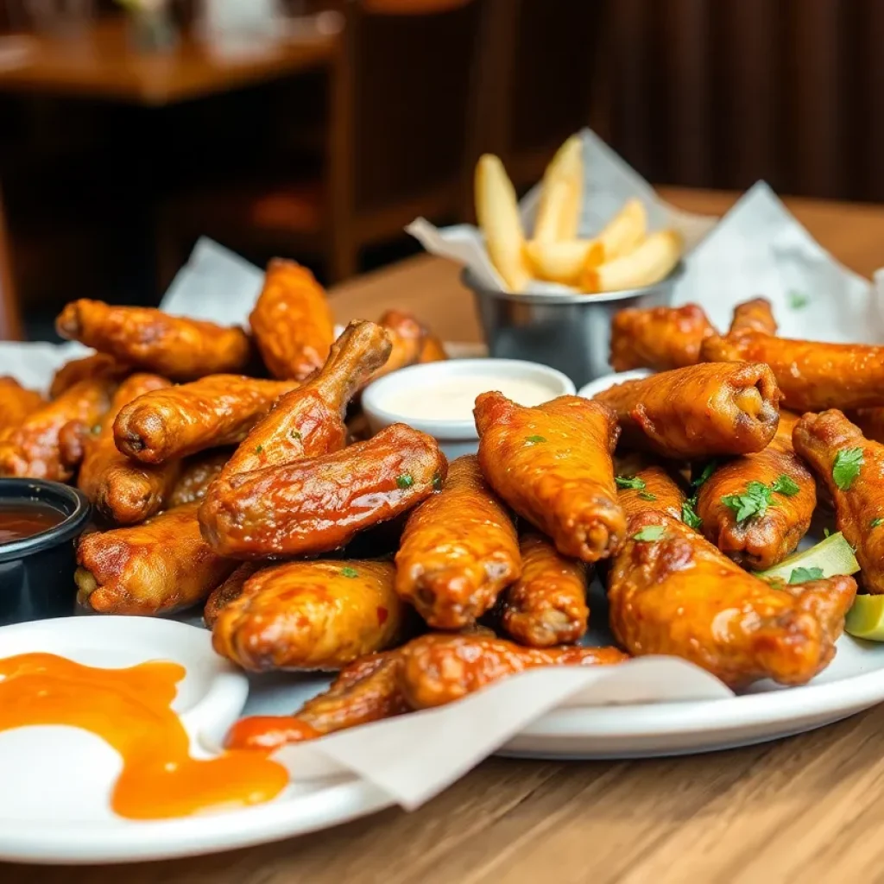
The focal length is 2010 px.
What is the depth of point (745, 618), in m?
0.53
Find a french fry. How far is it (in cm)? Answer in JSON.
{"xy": [501, 221], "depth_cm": 82.3}
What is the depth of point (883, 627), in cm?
55.7
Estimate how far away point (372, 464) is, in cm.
57.8
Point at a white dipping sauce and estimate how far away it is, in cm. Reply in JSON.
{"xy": [463, 396], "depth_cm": 70.7}
